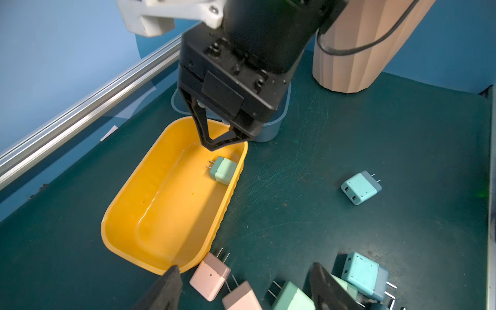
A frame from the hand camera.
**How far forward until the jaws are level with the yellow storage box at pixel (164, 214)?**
0.166 m

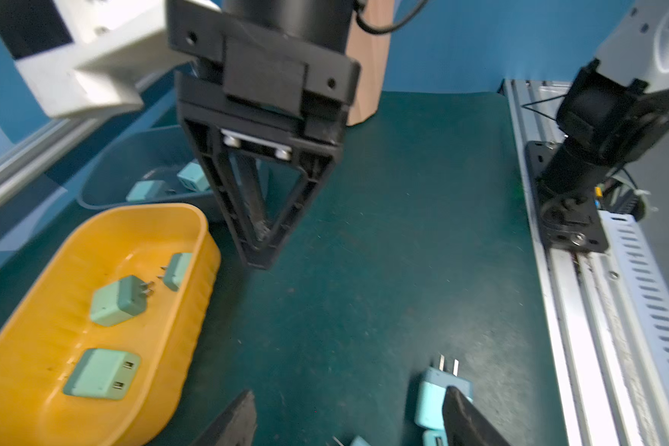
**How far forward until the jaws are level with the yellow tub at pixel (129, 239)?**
0.231 m

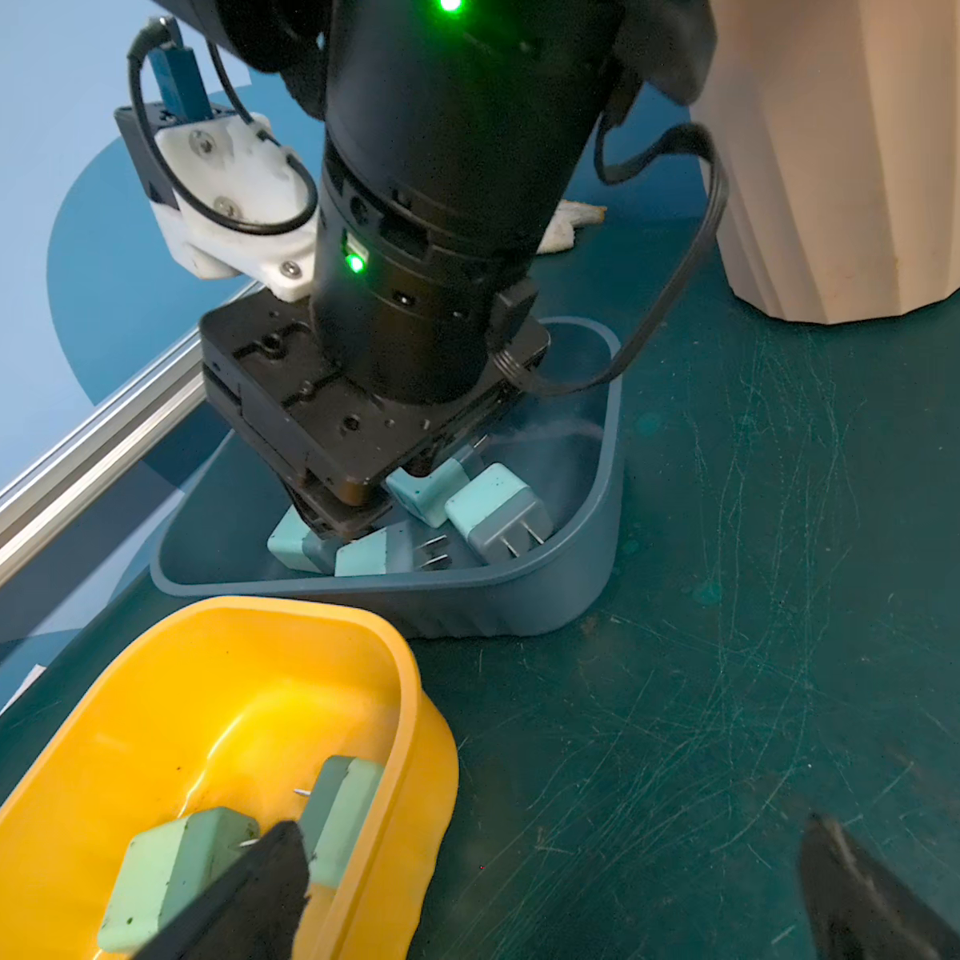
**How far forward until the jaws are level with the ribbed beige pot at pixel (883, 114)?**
0.198 m

